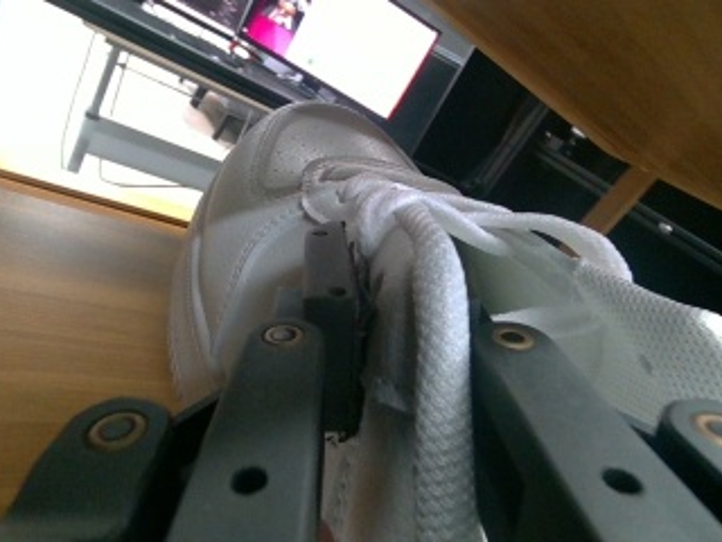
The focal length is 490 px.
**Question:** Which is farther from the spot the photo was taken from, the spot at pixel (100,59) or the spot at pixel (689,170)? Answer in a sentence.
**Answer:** Of the spot at pixel (100,59) and the spot at pixel (689,170), the more distant from the viewpoint is the spot at pixel (100,59).

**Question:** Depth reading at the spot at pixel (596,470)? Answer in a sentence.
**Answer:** The scene depth at the spot at pixel (596,470) is 5 centimeters.

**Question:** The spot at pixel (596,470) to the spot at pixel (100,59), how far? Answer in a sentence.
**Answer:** In the real scene, the spot at pixel (596,470) and the spot at pixel (100,59) are separated by 170 centimeters, point to point.

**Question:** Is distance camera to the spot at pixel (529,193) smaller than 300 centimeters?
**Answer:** Yes

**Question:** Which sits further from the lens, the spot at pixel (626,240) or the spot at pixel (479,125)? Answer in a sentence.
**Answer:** Comparing the spot at pixel (626,240) and the spot at pixel (479,125), the more distant object is the spot at pixel (479,125).

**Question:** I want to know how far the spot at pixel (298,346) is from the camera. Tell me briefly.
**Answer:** The spot at pixel (298,346) sits 7 centimeters from the camera.

